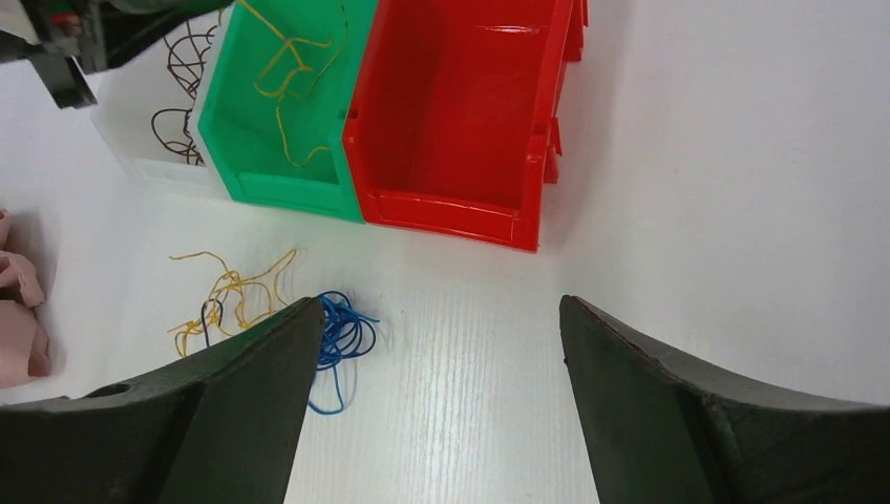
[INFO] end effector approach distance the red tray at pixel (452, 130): 20.0 cm
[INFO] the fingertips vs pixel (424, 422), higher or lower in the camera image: higher
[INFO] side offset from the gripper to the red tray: 0.9 cm right
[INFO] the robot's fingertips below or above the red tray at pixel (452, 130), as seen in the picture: below
